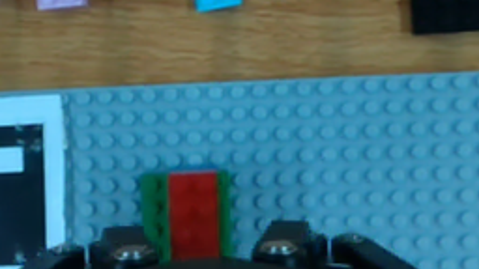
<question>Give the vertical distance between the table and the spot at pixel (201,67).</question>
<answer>0.0 cm</answer>
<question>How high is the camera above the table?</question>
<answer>30.9 cm</answer>
